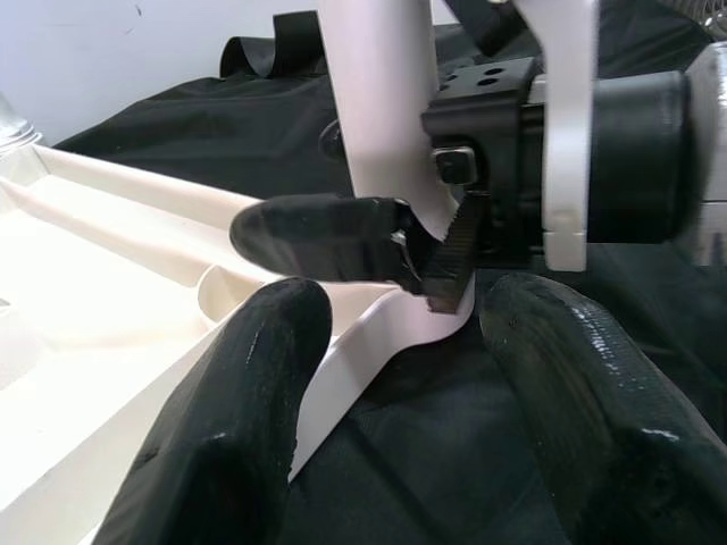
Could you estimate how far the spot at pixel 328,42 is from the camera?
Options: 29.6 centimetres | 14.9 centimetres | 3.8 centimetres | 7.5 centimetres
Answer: 14.9 centimetres
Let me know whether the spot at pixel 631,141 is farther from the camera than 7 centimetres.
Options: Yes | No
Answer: Yes
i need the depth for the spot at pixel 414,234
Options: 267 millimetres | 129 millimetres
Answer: 129 millimetres
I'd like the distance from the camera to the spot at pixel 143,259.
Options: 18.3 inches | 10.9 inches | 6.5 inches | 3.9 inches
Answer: 10.9 inches
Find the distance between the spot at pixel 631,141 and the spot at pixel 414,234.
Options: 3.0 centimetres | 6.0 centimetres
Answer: 6.0 centimetres
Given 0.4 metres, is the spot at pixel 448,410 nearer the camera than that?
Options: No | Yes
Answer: Yes
